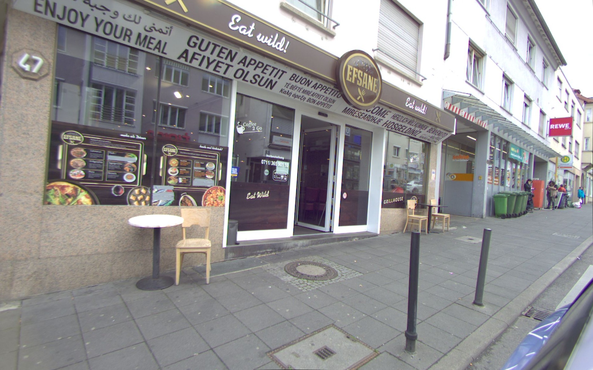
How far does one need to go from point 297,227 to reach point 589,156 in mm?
36750

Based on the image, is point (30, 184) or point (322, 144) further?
point (322, 144)

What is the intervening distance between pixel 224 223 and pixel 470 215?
37.1 feet

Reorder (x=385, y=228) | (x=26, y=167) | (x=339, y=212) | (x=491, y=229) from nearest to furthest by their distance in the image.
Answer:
1. (x=26, y=167)
2. (x=339, y=212)
3. (x=385, y=228)
4. (x=491, y=229)

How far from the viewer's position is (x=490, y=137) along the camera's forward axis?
13862 mm

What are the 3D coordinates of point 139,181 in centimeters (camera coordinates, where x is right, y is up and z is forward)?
(-189, 0, 379)

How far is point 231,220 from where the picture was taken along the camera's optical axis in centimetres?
472

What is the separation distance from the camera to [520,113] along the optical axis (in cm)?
1460

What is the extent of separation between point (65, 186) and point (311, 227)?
15.8 ft

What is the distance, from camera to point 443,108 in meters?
9.25

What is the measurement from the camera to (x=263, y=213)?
213 inches

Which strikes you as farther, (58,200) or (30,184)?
(58,200)

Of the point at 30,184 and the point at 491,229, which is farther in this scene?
the point at 491,229

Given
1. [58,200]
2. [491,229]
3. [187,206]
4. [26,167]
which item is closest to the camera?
[26,167]

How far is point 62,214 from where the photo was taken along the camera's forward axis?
10.9 ft

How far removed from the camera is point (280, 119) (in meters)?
8.14

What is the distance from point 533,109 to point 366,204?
14777mm

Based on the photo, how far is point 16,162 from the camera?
3.04m

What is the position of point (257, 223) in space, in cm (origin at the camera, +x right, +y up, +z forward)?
(-61, -70, 531)

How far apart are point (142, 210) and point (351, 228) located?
465cm

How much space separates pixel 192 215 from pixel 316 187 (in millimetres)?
4743

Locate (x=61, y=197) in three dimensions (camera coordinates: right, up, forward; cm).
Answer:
(-251, -16, 334)

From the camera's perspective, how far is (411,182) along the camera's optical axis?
931cm
